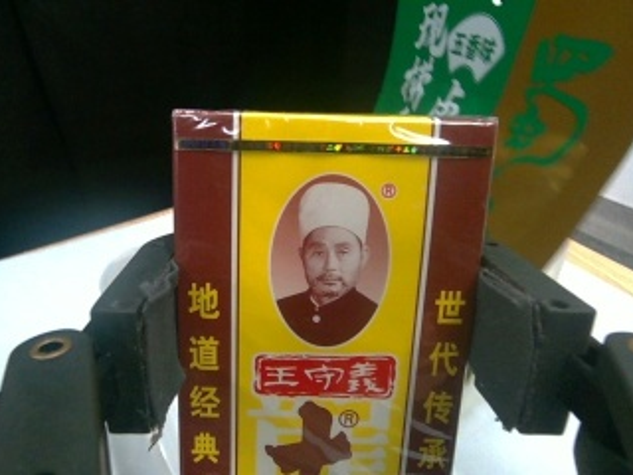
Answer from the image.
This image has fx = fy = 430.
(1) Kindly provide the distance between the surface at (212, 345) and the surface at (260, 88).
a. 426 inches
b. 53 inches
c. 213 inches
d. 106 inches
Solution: b
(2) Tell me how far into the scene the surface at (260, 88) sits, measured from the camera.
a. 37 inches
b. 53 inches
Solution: b
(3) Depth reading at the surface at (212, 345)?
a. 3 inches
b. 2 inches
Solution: a
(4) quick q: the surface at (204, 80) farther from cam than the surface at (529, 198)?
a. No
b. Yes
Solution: b
